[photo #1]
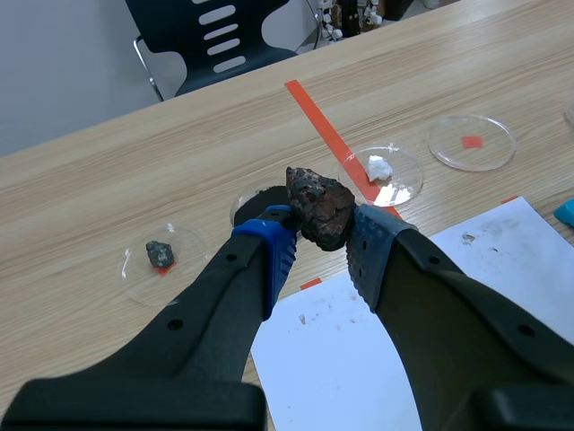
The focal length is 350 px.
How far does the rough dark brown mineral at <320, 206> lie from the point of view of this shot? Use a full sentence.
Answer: The z-distance from the camera to the rough dark brown mineral at <320, 206> is 13.4 cm.
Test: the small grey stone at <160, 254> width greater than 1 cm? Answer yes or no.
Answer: yes
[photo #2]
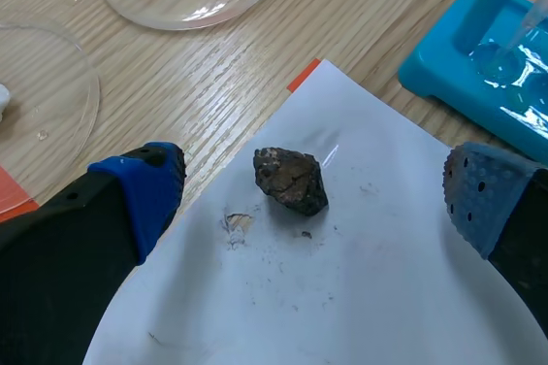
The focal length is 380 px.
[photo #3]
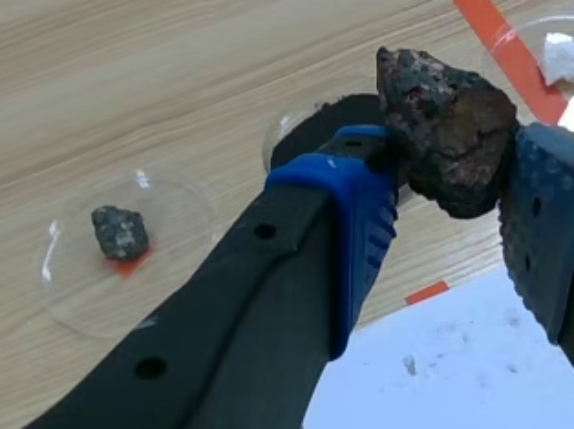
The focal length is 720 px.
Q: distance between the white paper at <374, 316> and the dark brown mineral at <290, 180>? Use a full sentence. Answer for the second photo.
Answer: distance from the white paper at <374, 316> to the dark brown mineral at <290, 180> is roughly 5.2 cm
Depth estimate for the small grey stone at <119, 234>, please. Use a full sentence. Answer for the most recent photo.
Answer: Seen from the camera, the small grey stone at <119, 234> lies at a depth of 34.7 cm.
